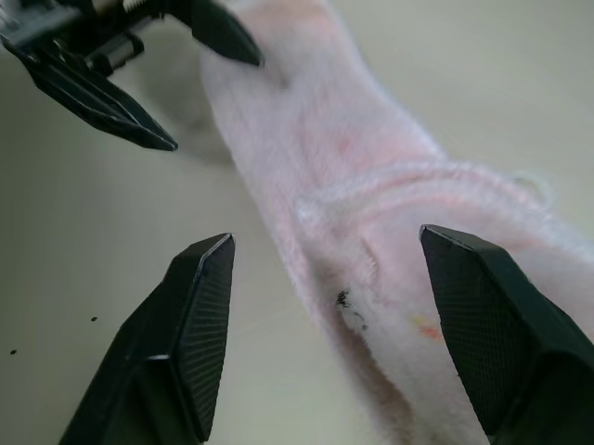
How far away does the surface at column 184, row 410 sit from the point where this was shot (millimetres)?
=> approx. 63 mm
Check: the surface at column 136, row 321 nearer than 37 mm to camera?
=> no
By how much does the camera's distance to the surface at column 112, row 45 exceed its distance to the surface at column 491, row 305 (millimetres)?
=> approx. 124 mm
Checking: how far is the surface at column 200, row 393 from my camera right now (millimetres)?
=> approx. 67 mm
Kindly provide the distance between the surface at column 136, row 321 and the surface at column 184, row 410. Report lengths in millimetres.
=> approx. 18 mm
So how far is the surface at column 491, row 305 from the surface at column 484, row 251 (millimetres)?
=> approx. 12 mm
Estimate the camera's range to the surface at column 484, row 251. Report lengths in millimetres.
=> approx. 76 mm
